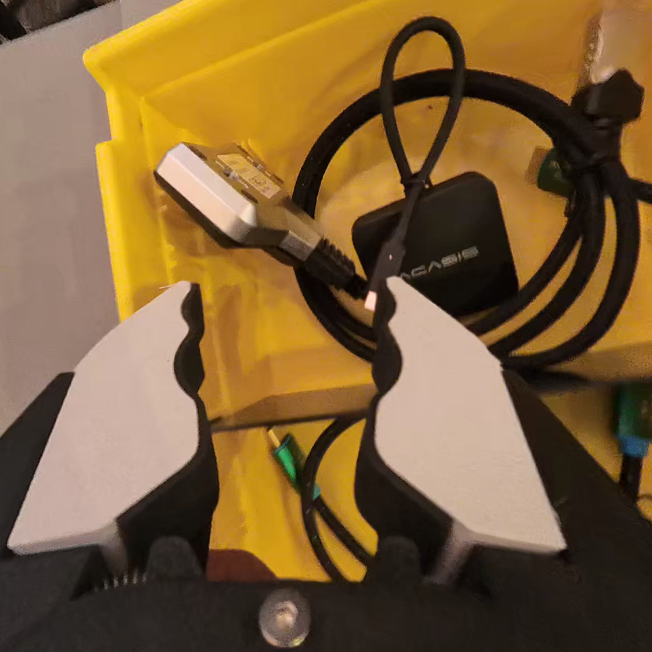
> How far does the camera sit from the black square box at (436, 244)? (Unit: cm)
18.9 centimetres.
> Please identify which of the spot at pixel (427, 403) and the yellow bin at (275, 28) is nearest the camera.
The spot at pixel (427, 403).
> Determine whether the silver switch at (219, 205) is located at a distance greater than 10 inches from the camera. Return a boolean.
False
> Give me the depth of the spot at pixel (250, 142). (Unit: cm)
21.6 centimetres.
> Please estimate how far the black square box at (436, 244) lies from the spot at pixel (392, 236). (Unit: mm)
23 millimetres.
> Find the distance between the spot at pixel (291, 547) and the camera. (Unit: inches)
8.7 inches.
